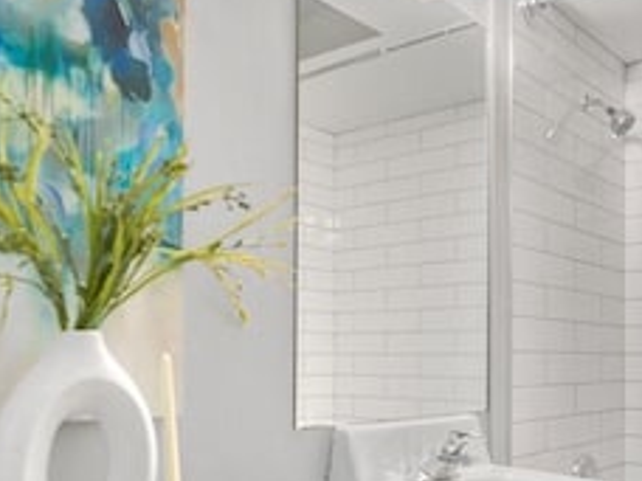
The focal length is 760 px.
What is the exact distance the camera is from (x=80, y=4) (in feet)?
4.57

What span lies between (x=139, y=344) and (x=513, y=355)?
120 centimetres

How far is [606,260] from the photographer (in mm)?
2667

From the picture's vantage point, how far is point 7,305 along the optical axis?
1.23 meters

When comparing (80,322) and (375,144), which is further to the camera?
(375,144)

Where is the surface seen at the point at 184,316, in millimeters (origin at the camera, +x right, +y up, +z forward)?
(-235, -147, 1452)

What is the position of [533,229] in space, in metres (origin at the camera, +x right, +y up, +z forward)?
(0.67, 0.03, 2.33)

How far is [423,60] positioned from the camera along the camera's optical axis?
2.09 m

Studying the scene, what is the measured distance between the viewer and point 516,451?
2.14 m

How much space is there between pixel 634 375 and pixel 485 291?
98cm

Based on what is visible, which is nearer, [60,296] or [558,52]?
[60,296]

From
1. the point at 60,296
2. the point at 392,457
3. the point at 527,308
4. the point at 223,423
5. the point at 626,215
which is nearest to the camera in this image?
the point at 60,296

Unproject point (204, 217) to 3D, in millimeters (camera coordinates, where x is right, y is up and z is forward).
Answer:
(-203, 30, 1528)

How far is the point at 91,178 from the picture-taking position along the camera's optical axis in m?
1.35

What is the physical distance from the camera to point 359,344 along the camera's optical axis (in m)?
1.79

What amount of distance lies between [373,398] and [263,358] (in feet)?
1.13

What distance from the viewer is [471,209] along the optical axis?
2132 millimetres

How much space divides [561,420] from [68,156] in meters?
1.71

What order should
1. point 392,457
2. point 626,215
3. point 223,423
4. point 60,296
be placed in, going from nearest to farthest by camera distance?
point 60,296 → point 223,423 → point 392,457 → point 626,215

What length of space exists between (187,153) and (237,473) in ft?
2.00

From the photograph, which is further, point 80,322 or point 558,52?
point 558,52

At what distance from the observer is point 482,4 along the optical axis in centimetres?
227

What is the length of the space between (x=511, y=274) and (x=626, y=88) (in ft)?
3.67
